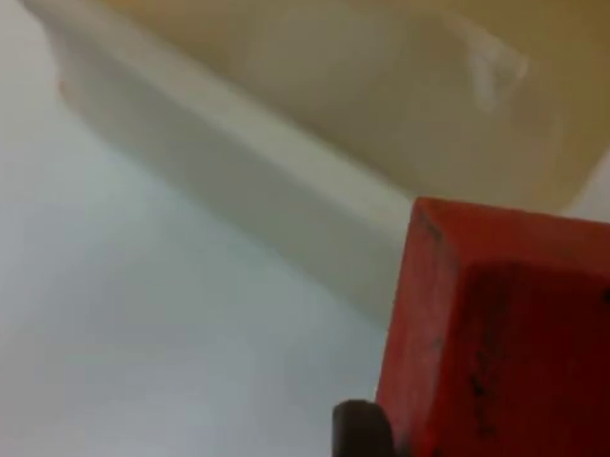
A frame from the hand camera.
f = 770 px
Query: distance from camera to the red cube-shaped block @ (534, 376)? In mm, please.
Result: 99 millimeters
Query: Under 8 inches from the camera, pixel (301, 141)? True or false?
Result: false
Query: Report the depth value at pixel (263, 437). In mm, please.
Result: 429 millimeters
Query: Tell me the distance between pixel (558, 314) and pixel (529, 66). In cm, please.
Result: 46.4 centimeters
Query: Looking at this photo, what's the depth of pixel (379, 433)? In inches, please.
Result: 3.9 inches
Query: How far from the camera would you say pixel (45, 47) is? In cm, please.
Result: 50.2 centimeters
